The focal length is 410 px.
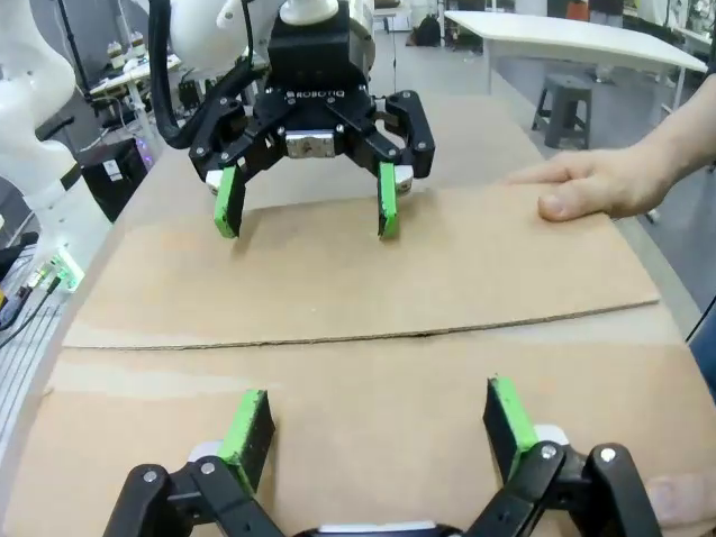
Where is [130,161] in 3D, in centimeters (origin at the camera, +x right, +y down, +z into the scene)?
(-101.8, -48.6, 158.9)

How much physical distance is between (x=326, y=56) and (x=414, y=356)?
186mm

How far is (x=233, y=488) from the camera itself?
87 millimetres

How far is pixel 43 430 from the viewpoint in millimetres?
156

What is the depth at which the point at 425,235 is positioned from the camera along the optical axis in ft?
0.77

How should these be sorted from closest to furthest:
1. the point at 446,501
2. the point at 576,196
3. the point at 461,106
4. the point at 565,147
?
the point at 446,501
the point at 576,196
the point at 461,106
the point at 565,147

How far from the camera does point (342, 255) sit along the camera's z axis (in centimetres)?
22.9

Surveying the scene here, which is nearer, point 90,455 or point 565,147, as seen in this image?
point 90,455

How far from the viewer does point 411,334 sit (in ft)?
0.60

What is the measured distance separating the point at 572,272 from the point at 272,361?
16.0cm

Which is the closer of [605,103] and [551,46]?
[551,46]

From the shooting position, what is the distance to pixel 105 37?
10.487 feet

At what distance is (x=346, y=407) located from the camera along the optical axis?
0.525 ft

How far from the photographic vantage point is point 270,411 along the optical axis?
0.484ft

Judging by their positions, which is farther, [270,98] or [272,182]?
[272,182]

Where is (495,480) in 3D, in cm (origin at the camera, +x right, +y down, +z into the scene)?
(5.0, 7.7, 12.9)

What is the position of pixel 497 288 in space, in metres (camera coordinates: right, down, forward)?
(0.070, 0.010, 0.197)

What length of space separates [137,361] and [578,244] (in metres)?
0.25

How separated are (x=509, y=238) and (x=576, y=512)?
6.50 inches

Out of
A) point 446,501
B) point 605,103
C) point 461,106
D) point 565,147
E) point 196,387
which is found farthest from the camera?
point 605,103

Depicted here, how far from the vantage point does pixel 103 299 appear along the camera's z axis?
0.23 meters

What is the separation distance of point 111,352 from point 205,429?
82 mm

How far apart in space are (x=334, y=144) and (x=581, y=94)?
7.579 ft
